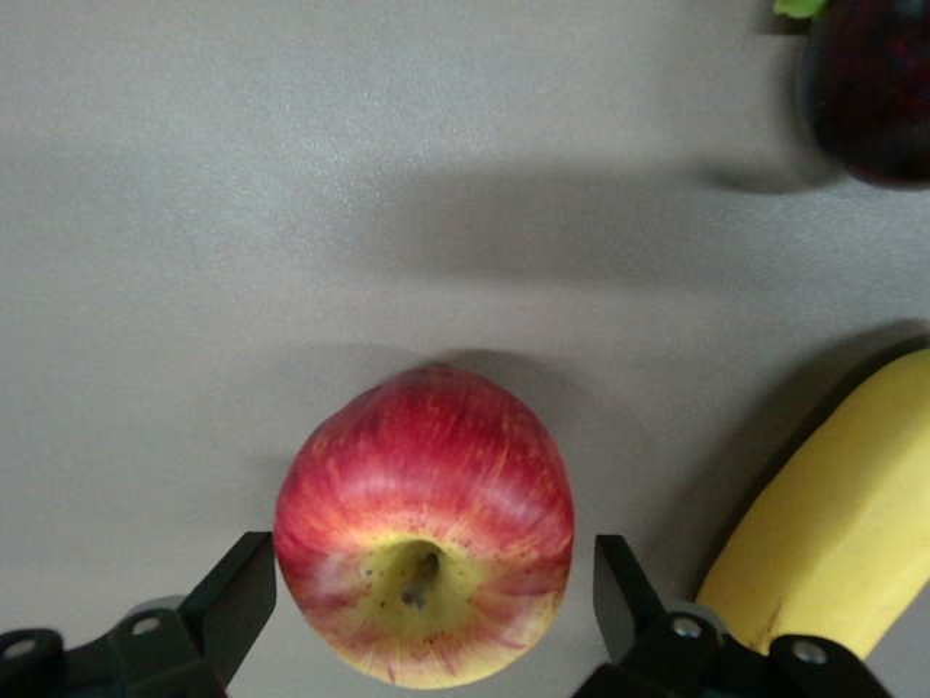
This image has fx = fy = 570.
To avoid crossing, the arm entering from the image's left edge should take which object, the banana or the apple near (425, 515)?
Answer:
the apple
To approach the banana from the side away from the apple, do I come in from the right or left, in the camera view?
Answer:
right
